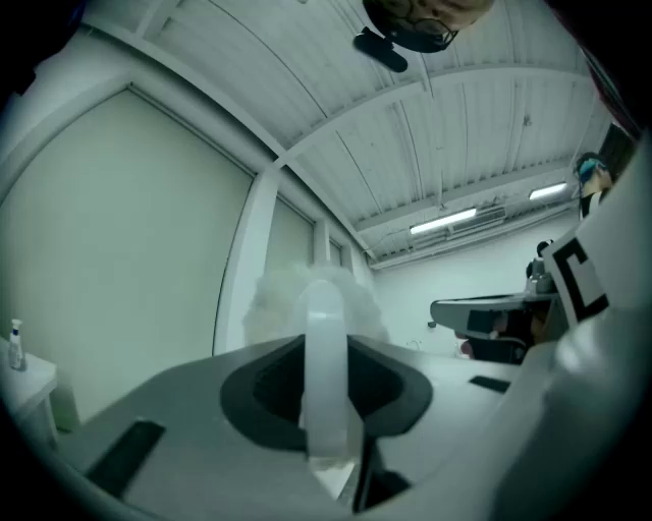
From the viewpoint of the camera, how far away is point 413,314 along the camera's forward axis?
2.965 m

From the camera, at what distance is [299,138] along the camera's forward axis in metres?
1.343

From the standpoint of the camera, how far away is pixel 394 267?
365.0cm

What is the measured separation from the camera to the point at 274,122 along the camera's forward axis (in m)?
1.204

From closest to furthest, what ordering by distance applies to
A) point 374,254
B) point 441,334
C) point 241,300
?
point 241,300 → point 441,334 → point 374,254

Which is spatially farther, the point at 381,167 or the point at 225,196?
the point at 381,167

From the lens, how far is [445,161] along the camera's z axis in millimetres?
1597

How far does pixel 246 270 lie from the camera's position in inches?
37.14

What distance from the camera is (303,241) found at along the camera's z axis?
188.1 cm

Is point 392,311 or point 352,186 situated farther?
point 392,311

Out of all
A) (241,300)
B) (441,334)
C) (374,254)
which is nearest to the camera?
(241,300)

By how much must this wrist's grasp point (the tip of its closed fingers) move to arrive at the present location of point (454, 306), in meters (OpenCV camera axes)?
(0.115, -0.006, 0.009)

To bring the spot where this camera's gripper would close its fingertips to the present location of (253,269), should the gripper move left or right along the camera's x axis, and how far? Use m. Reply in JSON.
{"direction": "left", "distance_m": 0.509}

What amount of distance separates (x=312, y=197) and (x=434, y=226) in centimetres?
205.9

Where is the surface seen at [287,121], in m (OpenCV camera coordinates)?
(-0.385, -1.357, 1.215)

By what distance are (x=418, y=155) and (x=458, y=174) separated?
0.868 meters

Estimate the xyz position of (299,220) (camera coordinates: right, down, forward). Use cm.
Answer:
(-35.5, -48.0, 193.9)

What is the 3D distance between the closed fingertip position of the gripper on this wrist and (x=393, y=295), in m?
3.708

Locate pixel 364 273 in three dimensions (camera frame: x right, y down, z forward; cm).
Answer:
(78.4, 33.0, 314.7)

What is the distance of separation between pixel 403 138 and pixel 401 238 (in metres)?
2.256

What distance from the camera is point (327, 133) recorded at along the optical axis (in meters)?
1.242

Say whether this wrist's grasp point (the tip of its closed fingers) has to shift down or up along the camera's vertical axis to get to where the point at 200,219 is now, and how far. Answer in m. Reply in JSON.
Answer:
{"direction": "up", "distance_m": 0.317}

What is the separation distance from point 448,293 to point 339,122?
3.557 metres

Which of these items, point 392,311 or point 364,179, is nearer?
point 364,179

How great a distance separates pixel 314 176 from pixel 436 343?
12.153 feet

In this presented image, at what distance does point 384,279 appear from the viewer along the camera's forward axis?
12.015 ft

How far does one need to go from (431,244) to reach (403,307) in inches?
60.17
